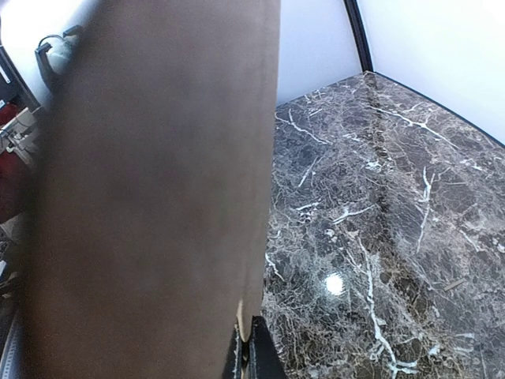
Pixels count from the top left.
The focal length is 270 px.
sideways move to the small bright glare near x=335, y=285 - Right: 116 mm.
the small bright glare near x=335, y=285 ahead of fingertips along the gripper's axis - 175 mm.
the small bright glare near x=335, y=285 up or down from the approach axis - Down.
